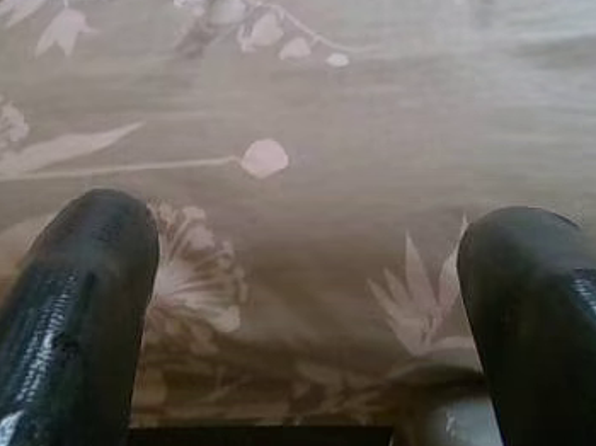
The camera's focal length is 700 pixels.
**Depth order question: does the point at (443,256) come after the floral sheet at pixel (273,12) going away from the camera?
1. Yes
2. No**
2.

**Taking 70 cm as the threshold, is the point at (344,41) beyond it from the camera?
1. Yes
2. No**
2.

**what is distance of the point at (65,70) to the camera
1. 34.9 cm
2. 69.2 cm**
1.

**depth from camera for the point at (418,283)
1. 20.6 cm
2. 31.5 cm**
2.

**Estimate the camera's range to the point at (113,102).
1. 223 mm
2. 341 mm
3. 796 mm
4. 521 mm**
2.

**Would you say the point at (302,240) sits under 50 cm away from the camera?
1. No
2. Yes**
2.

